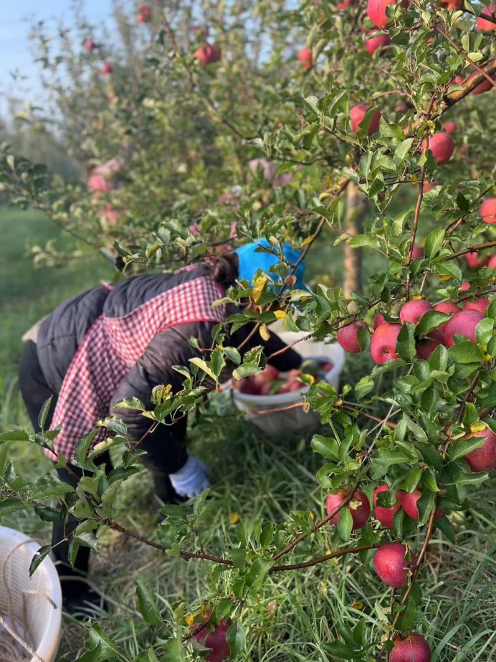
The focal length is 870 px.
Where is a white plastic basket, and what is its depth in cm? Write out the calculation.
Location: (292, 398)
Edge pixels: (258, 427), (336, 342)
Apparent span = sqrt((336 - 258)**2 + (427 - 342)**2) = 115 px
Actual span ~ 43.4 cm
Depth = focal length * actual span / apparent span = 870 * 43.4 / 115 = 328.3 cm
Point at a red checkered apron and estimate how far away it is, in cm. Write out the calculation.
Location: (121, 357)
Edge pixels: (45, 451), (204, 276)
Apparent span = sqrt((204 - 45)**2 + (451 - 276)**2) = 236 px
Actual span ~ 74.7 cm
Depth = focal length * actual span / apparent span = 870 * 74.7 / 236 = 275.4 cm
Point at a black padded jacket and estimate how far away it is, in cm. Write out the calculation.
Location: (156, 353)
Edge pixels: (39, 337), (299, 355)
Apparent span = sqrt((299 - 39)**2 + (355 - 337)**2) = 261 px
Actual span ~ 82.7 cm
Depth = focal length * actual span / apparent span = 870 * 82.7 / 261 = 275.7 cm
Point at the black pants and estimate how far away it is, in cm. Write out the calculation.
Location: (154, 460)
Edge pixels: (25, 348), (164, 501)
Apparent span = sqrt((164 - 25)**2 + (501 - 348)**2) = 207 px
Actual span ~ 69.4 cm
Depth = focal length * actual span / apparent span = 870 * 69.4 / 207 = 291.7 cm
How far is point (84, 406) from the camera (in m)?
2.758
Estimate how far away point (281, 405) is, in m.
3.248
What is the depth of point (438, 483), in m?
1.961
